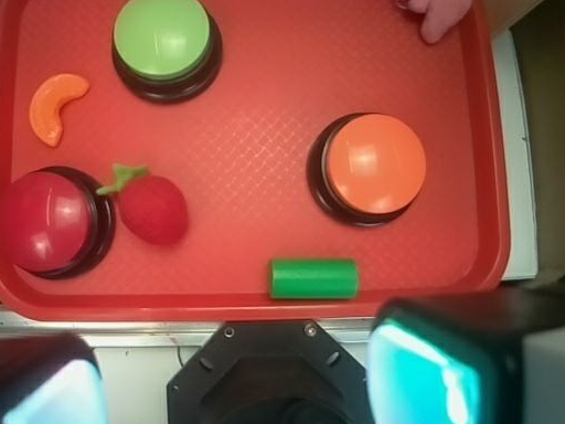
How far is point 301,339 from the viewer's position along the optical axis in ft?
0.858

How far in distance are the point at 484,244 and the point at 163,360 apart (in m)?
0.271

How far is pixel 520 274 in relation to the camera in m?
0.314

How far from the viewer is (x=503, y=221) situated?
0.298 metres

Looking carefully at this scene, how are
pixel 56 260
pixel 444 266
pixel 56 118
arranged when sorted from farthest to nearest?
pixel 444 266, pixel 56 118, pixel 56 260

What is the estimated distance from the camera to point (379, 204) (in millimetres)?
265

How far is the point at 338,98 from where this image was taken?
0.302 meters

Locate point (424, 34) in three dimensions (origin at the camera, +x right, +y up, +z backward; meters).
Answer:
(0.118, 0.147, -0.310)

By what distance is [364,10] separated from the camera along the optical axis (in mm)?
313

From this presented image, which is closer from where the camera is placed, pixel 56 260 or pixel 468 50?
pixel 56 260

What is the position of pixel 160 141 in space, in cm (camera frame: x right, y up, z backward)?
(-9.5, 5.6, -27.9)

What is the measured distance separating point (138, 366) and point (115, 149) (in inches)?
6.69

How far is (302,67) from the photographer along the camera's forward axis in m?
0.300

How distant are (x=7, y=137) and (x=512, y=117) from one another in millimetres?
422

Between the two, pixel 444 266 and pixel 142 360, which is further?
pixel 444 266

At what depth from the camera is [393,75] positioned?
31.0 cm

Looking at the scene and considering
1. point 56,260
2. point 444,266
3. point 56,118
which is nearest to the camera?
point 56,260

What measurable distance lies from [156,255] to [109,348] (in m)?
0.081

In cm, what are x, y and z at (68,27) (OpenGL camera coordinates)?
(-17.5, 15.5, -27.9)

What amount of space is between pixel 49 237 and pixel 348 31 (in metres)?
0.281

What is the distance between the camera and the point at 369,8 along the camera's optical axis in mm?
314

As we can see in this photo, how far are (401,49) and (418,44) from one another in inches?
0.66
